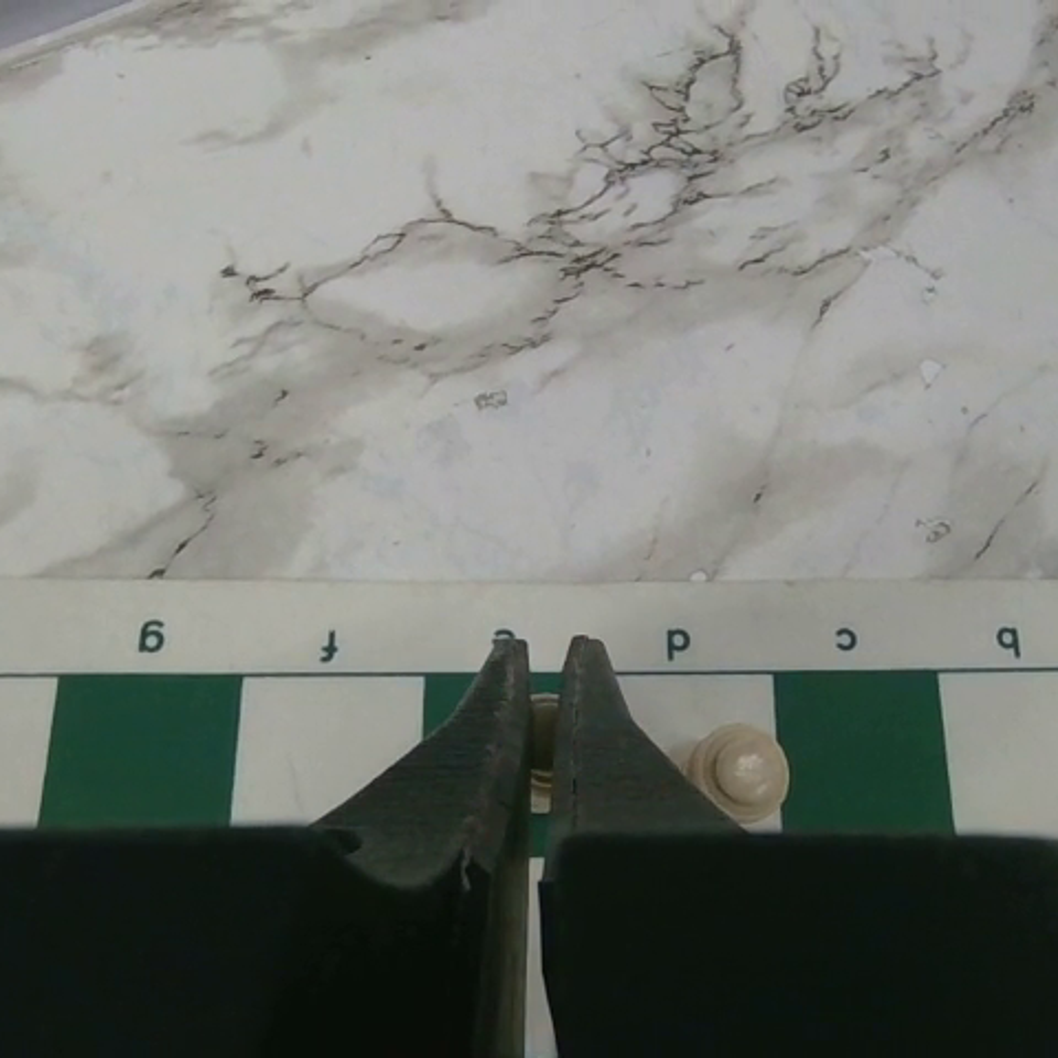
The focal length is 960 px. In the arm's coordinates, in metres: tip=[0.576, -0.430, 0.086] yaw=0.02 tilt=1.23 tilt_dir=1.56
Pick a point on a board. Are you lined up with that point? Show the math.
Board: at (16, 704)
Going straight down, the gripper lands at: (543, 721)
Offset right in the picture ≈ -0.108 m
Offset up in the picture ≈ 0.002 m
Picture right, in the arm's axes = (cos(yaw), sin(yaw)) = (cos(0.02), sin(0.02)) = (1.000, 0.020)
Picture up, in the arm's axes = (-sin(yaw), cos(yaw)) = (-0.020, 1.000)
Move = offset right × picture right + offset up × picture up = -0.108 × (1.000, 0.020) + 0.002 × (-0.020, 1.000) = (-0.108, 0.000) m
New position = tip + move = (0.576, -0.430) + (-0.108, 0.000) = (0.468, -0.430) m
Distance to move = √((-0.108)² + 0.000²) = 0.108 m
Lined up (within 0.02 m)? 0.108 ≥ 0.02, so no
